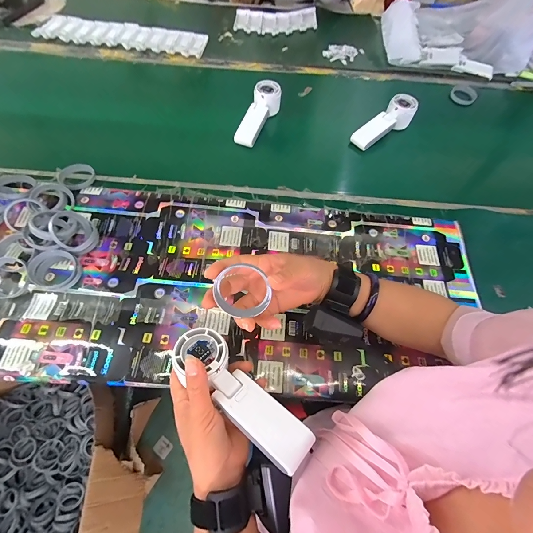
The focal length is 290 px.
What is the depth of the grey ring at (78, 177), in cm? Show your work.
Edges: (57, 177), (95, 177)
Real size ≈ 6.9 cm
Size in the image = 95 − 57 = 38 px
Distance = focal length × real size ÷ size in the image = 290 × 6.9 ÷ 38 = 52.7 cm
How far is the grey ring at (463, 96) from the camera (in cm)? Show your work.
Edges: (449, 95), (477, 95)
Real size ≈ 7.2 cm
Size in the image = 477 − 449 = 28 px
Distance = focal length × real size ÷ size in the image = 290 × 7.2 ÷ 28 = 74.6 cm
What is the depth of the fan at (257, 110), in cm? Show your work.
Edges: (275, 81), (246, 147)
Real size ≈ 15.6 cm
Size in the image = √((275 − 246)² + (147 − 81)²) = 72 px
Distance = focal length × real size ÷ size in the image = 290 × 15.6 ÷ 72 = 62.8 cm
